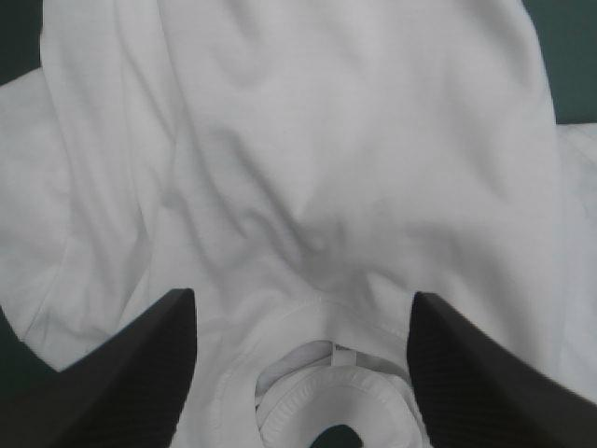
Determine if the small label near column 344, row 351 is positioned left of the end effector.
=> No.
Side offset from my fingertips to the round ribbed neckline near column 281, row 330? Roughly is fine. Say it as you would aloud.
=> Left by ten millimetres.
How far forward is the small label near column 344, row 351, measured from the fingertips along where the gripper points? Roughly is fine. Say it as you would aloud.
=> Eighty-five millimetres.
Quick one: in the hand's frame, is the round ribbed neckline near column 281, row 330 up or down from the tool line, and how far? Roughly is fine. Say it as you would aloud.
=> Down by sixty-eight millimetres.
